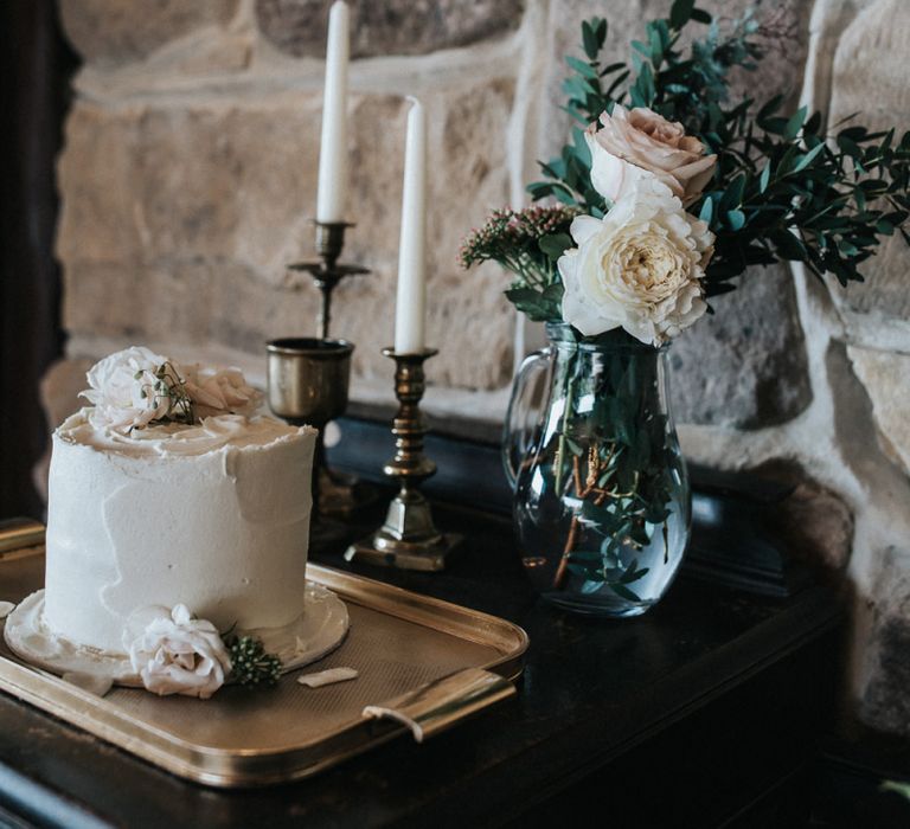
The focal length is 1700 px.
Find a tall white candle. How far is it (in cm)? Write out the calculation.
Location: (414, 238)
Endpoints: (409, 352), (418, 101)
Span in pixels = √((418 - 409)² + (352 - 101)²) = 251 px
Real span ≈ 18.2 cm
Distance = focal length × real span / span in pixels = 1700 × 18.2 / 251 = 123.3 cm
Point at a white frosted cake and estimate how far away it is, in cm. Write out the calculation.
Location: (174, 533)
Endpoints: (165, 692), (188, 367)
Span in pixels = √((188 - 165)² + (692 - 367)²) = 326 px
Real span ≈ 19.4 cm
Distance = focal length × real span / span in pixels = 1700 × 19.4 / 326 = 101.2 cm
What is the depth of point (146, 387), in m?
1.030
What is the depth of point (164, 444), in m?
1.003
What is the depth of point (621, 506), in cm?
112.0
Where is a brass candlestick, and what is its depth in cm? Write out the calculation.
Location: (409, 469)
Endpoints: (404, 569), (411, 355)
Span in pixels = √((411 - 404)² + (569 - 355)²) = 214 px
Real span ≈ 15.8 cm
Distance = focal length × real span / span in pixels = 1700 × 15.8 / 214 = 125.5 cm
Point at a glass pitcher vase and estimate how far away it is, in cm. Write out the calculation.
Location: (597, 474)
Endpoints: (569, 327), (614, 616)
Span in pixels = √((614 - 569)² + (616 - 327)²) = 292 px
Real span ≈ 19.5 cm
Distance = focal length × real span / span in pixels = 1700 × 19.5 / 292 = 113.5 cm
